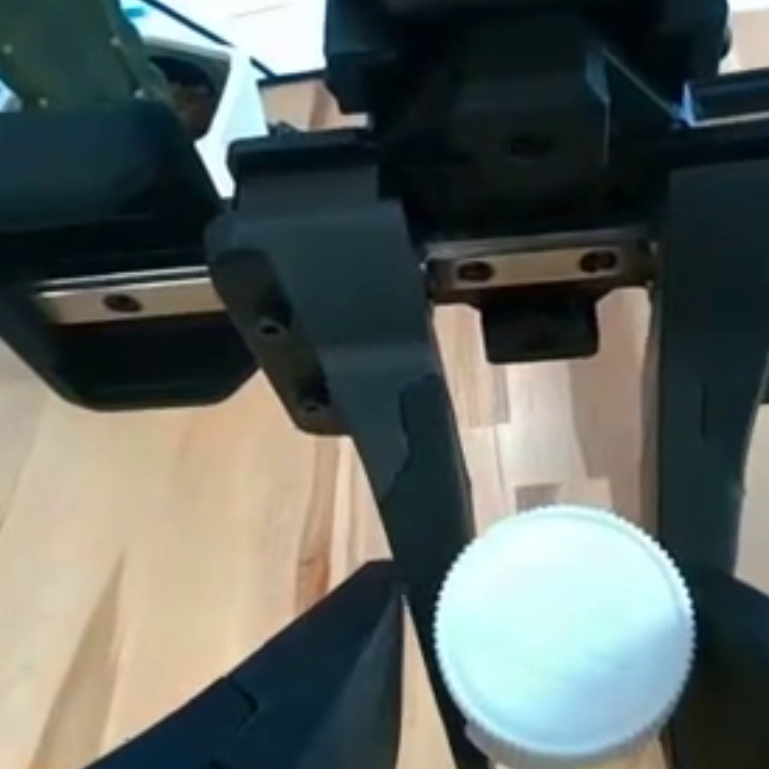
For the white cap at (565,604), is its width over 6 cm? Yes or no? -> no
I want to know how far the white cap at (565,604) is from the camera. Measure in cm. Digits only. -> 8.8
